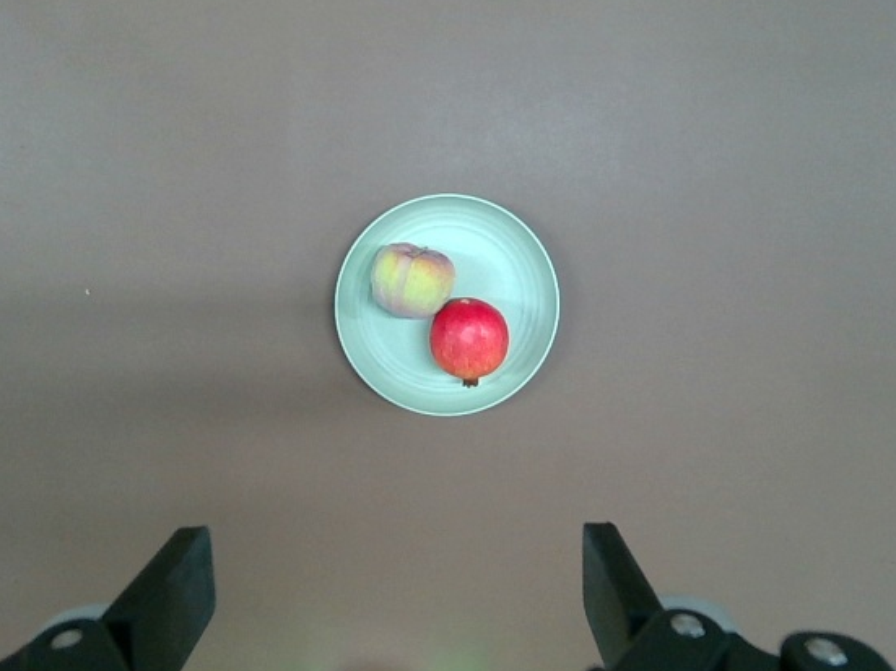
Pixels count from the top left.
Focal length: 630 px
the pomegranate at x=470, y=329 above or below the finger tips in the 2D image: Above.
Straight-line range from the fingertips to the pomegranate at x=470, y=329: 426 mm.
